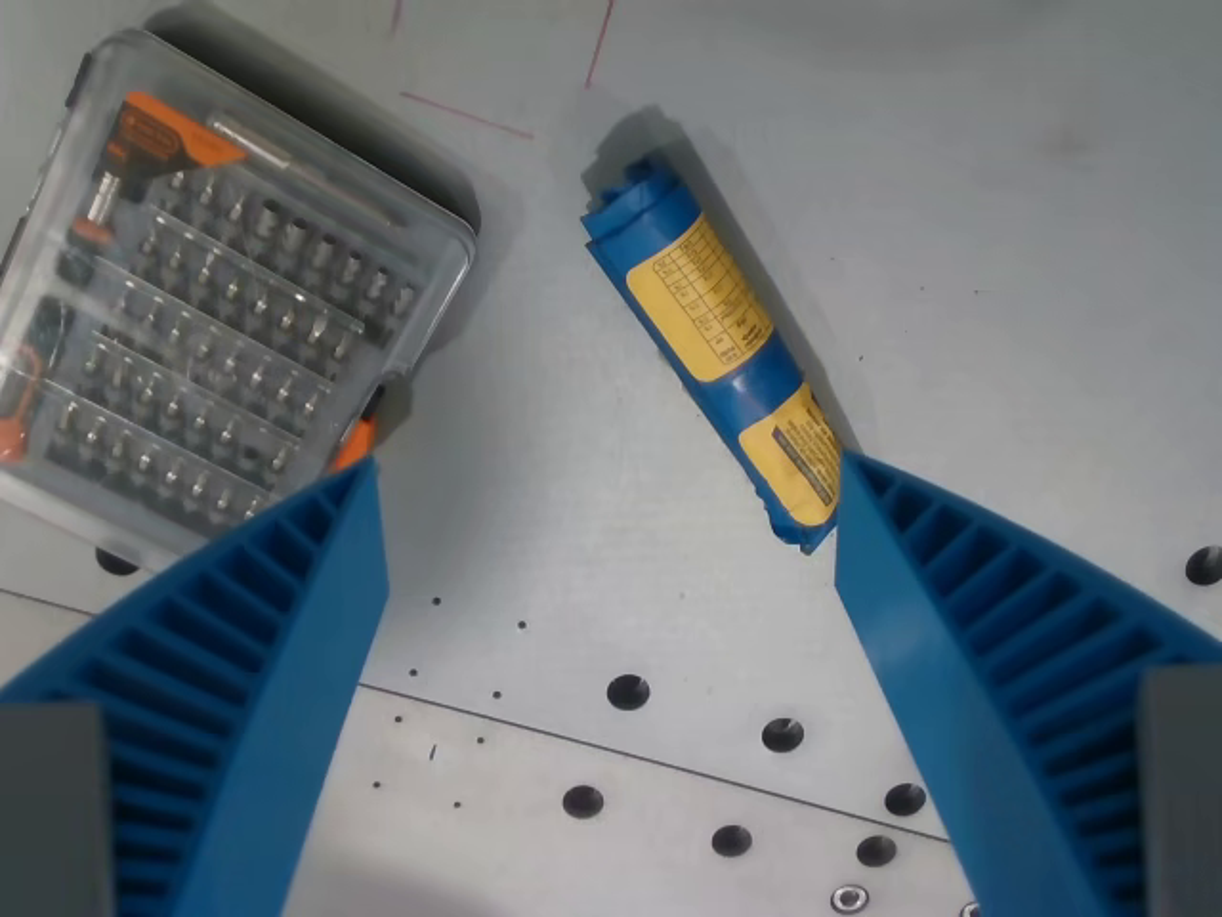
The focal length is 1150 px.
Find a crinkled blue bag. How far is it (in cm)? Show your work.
Pixel: (716, 325)
Edges: (684, 383), (772, 325)
Size in the image = √((772 - 684)² + (383 - 325)²) = 105 px
Actual size ≈ 3.6 cm
Depth = focal length · actual size / size in the image = 1150 · 3.6 / 105 = 39.4 cm
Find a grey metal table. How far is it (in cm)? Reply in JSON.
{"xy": [573, 574], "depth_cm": 46.1}
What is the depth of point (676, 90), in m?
0.384
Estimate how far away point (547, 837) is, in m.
0.515
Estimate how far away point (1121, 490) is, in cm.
44.7
